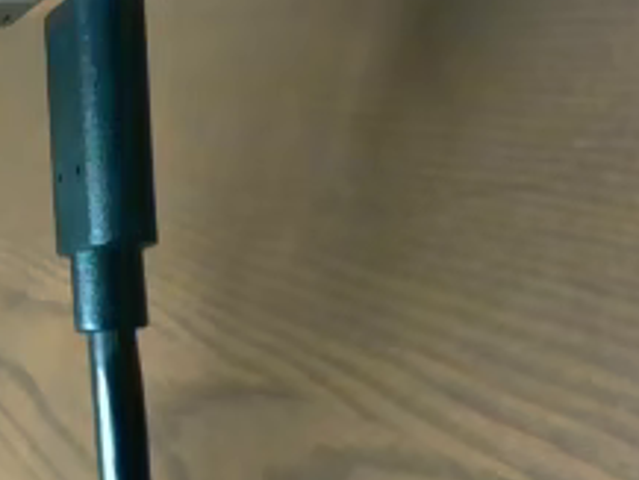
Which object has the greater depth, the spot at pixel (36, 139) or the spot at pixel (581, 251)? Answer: spot at pixel (36, 139)
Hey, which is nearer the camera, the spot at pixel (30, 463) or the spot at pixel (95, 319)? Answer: spot at pixel (95, 319)
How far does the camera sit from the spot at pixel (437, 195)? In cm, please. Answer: 32.7
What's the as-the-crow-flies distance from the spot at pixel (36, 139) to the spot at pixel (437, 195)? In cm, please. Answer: 34.3
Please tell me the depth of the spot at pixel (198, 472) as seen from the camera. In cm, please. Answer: 37.3
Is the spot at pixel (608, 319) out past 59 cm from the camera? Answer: Nope
